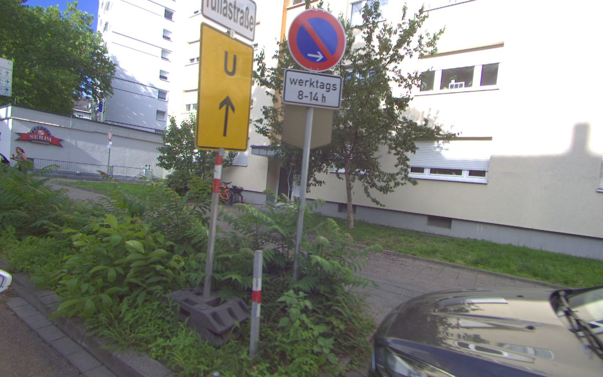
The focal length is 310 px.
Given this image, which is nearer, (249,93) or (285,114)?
(249,93)

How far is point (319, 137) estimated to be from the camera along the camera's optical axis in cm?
308

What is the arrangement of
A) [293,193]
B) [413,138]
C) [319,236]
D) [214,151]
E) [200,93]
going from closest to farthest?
1. [200,93]
2. [214,151]
3. [413,138]
4. [319,236]
5. [293,193]

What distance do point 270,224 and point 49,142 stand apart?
74.9 ft

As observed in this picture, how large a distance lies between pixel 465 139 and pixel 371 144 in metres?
4.41

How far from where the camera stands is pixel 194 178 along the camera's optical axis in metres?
14.2

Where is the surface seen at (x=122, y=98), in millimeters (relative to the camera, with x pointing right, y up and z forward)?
(-24028, 12678, 41338)

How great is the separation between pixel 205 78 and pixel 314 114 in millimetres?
1143

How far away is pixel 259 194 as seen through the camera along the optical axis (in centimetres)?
1496

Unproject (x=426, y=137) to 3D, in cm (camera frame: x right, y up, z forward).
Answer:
(283, 132, 709)

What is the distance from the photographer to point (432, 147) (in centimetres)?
1052

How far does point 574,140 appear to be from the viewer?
8.29 metres

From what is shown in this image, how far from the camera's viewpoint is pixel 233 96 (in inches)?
99.6

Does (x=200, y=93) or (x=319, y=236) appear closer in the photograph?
(x=200, y=93)

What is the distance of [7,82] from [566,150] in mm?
15645

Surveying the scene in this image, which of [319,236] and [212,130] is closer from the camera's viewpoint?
[212,130]

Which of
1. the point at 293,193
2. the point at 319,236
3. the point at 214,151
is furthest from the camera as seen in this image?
the point at 293,193

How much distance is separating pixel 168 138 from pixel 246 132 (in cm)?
1396

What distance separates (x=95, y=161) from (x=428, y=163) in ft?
85.3

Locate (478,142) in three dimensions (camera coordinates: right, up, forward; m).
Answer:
(5.50, 1.65, 9.73)

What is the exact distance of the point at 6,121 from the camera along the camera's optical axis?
2203 cm

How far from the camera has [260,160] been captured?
48.6ft

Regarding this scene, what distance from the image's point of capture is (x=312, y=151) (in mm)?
3366
